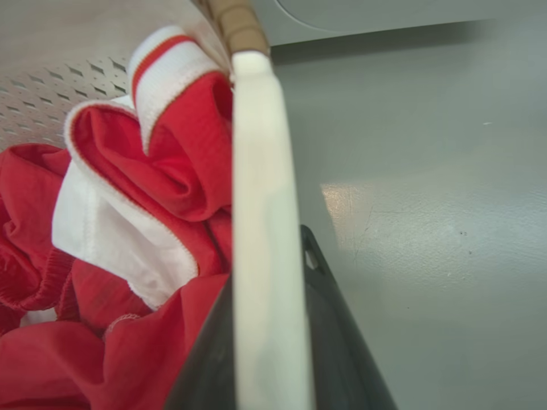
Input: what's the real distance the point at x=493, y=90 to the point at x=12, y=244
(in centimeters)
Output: 31.4
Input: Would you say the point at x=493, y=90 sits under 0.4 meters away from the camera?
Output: yes
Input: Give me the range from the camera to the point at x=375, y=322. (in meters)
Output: 0.177
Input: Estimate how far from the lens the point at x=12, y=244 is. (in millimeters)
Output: 177
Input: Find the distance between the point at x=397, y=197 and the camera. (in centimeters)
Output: 18.1
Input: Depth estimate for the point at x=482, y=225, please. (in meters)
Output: 0.164
